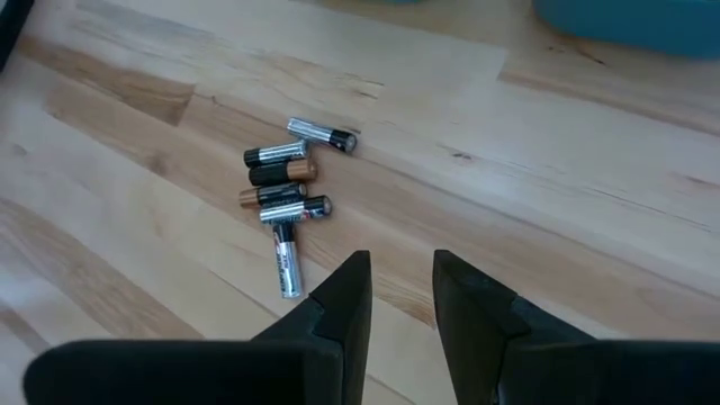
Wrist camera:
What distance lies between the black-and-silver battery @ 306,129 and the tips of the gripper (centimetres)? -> 16.8
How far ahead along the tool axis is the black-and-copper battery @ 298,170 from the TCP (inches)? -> 5.7
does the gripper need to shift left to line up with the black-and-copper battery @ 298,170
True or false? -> true
